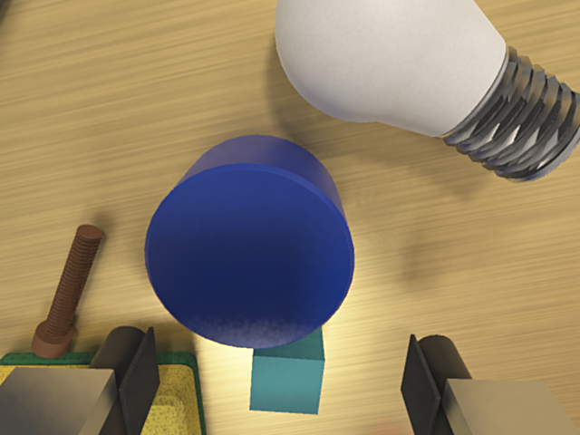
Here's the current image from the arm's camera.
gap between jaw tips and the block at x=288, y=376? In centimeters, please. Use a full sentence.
The distance separating the block at x=288, y=376 from the fingertips is 1.1 centimeters.
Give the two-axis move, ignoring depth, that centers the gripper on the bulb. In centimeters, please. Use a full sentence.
Getting the TCP in line with the bulb takes 3.1 centimeters to the right and 8.1 centimeters up.
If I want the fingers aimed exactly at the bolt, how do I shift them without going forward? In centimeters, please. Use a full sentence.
To face the bolt head-on, the hand should translate 7.2 centimeters to the left and 1.0 centimeters up.
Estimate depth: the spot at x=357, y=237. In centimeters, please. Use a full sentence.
In camera coordinates, the spot at x=357, y=237 has a depth of 13.8 centimeters.
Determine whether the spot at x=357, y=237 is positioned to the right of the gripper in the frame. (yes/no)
yes
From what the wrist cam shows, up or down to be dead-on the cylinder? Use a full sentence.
In the camera picture, the jaws need to travel toward the cylinder by going up.
